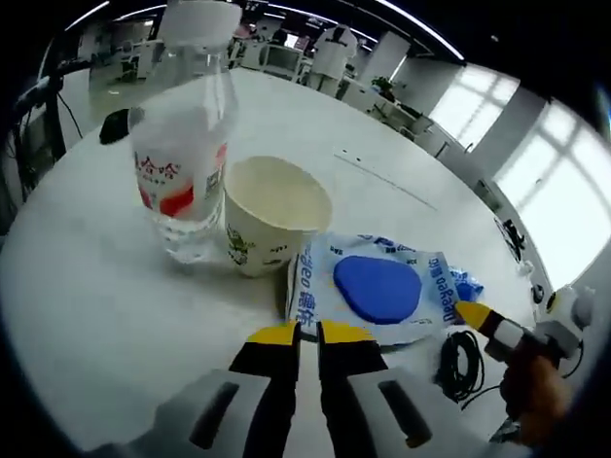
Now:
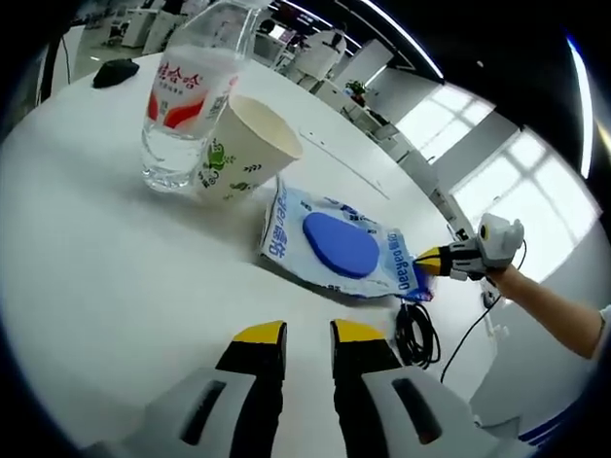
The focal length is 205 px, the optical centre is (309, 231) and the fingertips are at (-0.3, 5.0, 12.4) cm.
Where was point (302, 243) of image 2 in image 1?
[333, 298]
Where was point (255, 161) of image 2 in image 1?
[279, 244]
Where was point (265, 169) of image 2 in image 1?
[291, 248]
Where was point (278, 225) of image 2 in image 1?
[304, 289]
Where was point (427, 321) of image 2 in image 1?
[474, 346]
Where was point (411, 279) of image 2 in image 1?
[456, 307]
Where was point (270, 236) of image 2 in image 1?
[296, 305]
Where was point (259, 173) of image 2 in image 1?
[287, 251]
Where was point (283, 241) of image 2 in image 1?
[311, 306]
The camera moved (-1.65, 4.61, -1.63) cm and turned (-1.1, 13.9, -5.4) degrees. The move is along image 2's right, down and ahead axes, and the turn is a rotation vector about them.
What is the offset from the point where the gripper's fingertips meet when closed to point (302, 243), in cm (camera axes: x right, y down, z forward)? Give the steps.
Match in image 1: (333, 298)
Lens distortion: small
With the camera's turn undone = (333, 298) rotated by (1.1, -13.9, 5.4) degrees = (277, 294)
Disparity in y = 294 − 243 = 51 px
Pixels from centre = 294 − 231 = 63 px
Depth = (focal length × move down − pixels from centre × move ahead) / disparity = (205 × 4.61 − 63 × (-1.63)) / 51 = (945.05 − (-102.69)) / 51 = 1047.74 / 51 = 20.5 cm
Right of the camera = (x − centre x) × depth / focal length = (302 − 309) × 20.5 / 205 = -0.7 cm
Down from the camera = (y − centre y) × depth / focal length = (243 − 231) × 20.5 / 205 = 1.2 cm
From the fingertips = (right, down, depth) − fingertips = (-0.7, 1.2, 20.5) − (-0.3, 5.0, 12.4) = (-0.4, -3.8, 8.1) cm
If I closed now, would that point be between the fingertips? no
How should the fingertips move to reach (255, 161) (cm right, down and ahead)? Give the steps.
Match in image 1: (279, 244)
Lens distortion: small
With the camera's turn undone = (279, 244) rotated by (1.1, -13.9, 5.4) degrees = (224, 235)
Disparity in y = 235 − 161 = 74 px
Pixels from centre = 235 − 231 = 4 px
Depth = (focal length × move down − pixels from centre × move ahead) / disparity = (205 × 4.61 − 4 × (-1.63)) / 74 = (945.05 − (-6.52)) / 74 = 951.57 / 74 = 12.9 cm
Right of the camera ≈ -3.6 cm
Down from the camera ≈ -4.7 cm
From the fingertips = (right, down, depth) − fingertips = (-3.6, -4.7, 12.9) − (-0.3, 5.0, 12.4) = (-3.3, -9.7, 0.5) cm
If I closed now, would that point be between the fingertips? no
